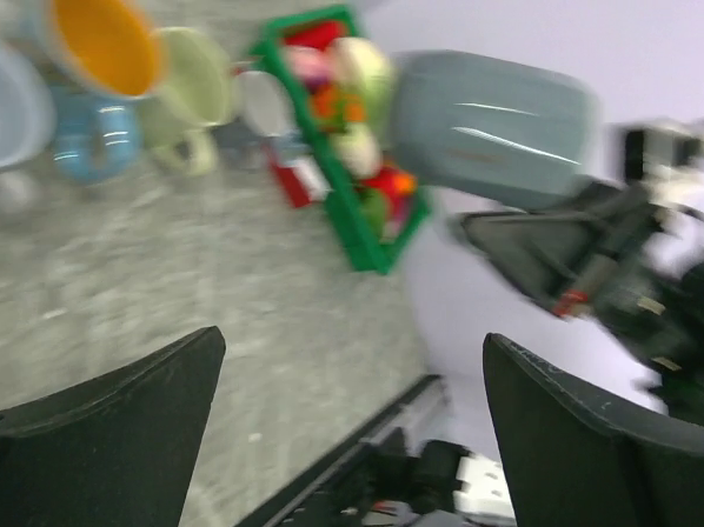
Operator: Mirror this picture across its horizontal midline: is the blue mug at pixel 92,122 now left or right of centre?
[A] right
[B] left
Robot: B
Operator: Should a stitched panorama frame go on the right or left edge to reveal more space on the green mug at pixel 194,94's side of the gripper?
[A] right
[B] left
Robot: B
